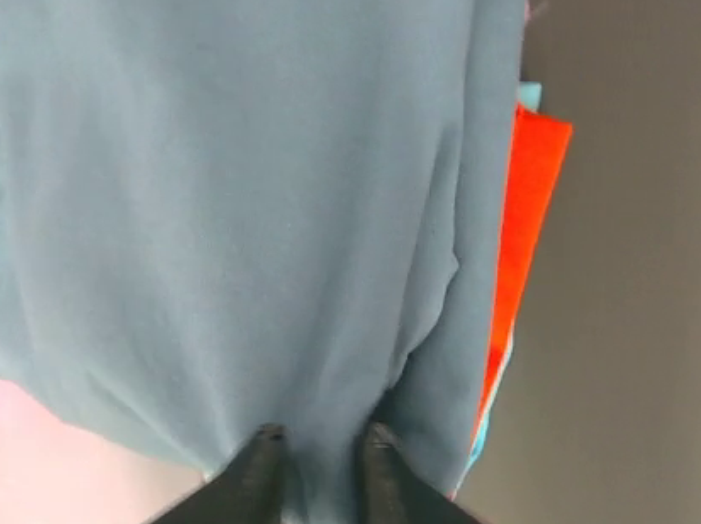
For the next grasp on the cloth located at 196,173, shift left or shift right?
left
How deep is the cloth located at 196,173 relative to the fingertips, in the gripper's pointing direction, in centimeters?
4.9
